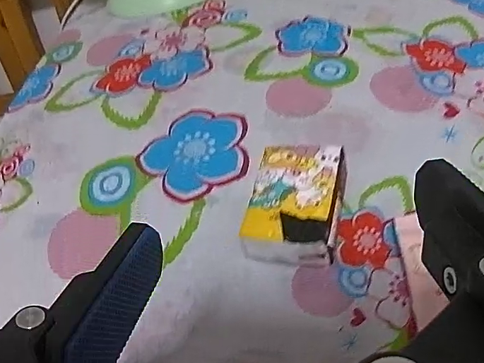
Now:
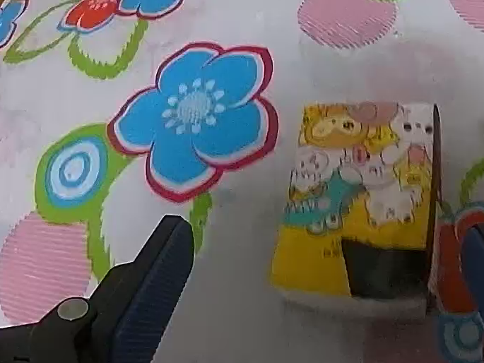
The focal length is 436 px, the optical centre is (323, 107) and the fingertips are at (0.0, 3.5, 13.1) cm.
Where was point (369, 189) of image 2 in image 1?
[298, 189]
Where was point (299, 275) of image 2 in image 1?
[255, 231]
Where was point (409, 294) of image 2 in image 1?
[316, 241]
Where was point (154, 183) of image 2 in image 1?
[168, 192]
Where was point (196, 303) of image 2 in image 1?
[192, 256]
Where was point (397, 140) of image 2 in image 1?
[317, 165]
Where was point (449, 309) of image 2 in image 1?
[345, 262]
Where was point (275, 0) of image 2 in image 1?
[251, 85]
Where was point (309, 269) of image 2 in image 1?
[261, 228]
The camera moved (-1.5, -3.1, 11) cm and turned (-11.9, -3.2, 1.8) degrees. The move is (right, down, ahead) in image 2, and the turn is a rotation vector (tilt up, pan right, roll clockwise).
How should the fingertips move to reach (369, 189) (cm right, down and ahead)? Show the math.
Same point in image 1: (298, 189)
Lens distortion: small
With the camera's turn undone = (298, 189) rotated by (11.9, 3.2, -1.8) degrees = (324, 98)
Shift in y = 98 - 189 = -91 px
Pixels from centre = 98 - 107 = -9 px
Depth = (focal length · move down - pixels from centre · move ahead) / shift = (436 · (-3.1) - (-9) · 11) / (-91) = (-1351.6 - (-99)) / (-91) = -1252.6 / (-91) = 13.8 cm
Right of the camera = (x - centre x) · depth / focal length = (369 - 323) · 13.8 / 436 = 1.5 cm
Down from the camera = (y - centre y) · depth / focal length = (189 - 107) · 13.8 / 436 = 2.6 cm
From the fingertips = (right, down, depth) - fingertips = (1.5, 2.6, 13.8) - (0.0, 3.5, 13.1) = (1.5, -0.9, 0.7) cm
Would closing now pinch that exact spot? maybe
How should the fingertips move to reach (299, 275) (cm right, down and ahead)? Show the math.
Same point in image 1: (255, 231)
Lens distortion: small
With the camera's turn undone = (255, 231) rotated by (11.9, 3.2, -1.8) degrees = (284, 138)
Shift in y = 138 - 275 = -137 px
Pixels from centre = 138 - 107 = 31 px
Depth = (focal length · move down - pixels from centre · move ahead) / shift = (436 · (-3.1) - 31 · 11) / (-137) = (-1351.6 - 341) / (-137) = -1692.6 / (-137) = 12.4 cm
Right of the camera ≈ -0.7 cm
Down from the camera ≈ 5.0 cm
From the fingertips = (right, down, depth) - fingertips = (-0.7, 5.0, 12.4) - (0.0, 3.5, 13.1) = (-0.7, 1.5, -0.7) cm
Would closing now pinch that exact spot? maybe
